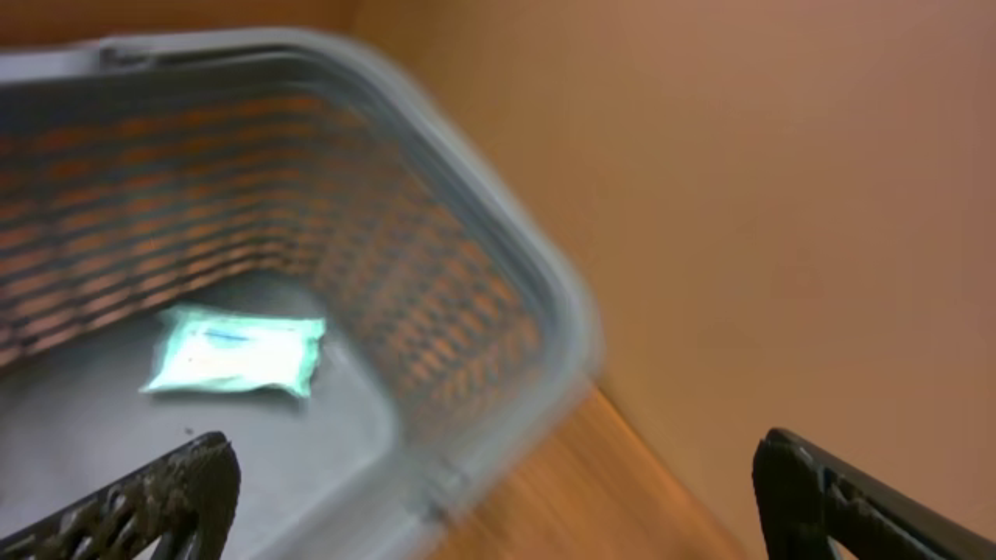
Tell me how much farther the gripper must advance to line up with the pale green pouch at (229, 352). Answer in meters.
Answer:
0.290 m
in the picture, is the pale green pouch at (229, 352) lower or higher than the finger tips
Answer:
higher
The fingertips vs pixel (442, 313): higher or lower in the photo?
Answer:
lower
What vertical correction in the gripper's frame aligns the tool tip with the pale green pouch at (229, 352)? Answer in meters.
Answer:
0.173 m down
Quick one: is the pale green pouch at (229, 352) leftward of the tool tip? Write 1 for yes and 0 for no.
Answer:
1
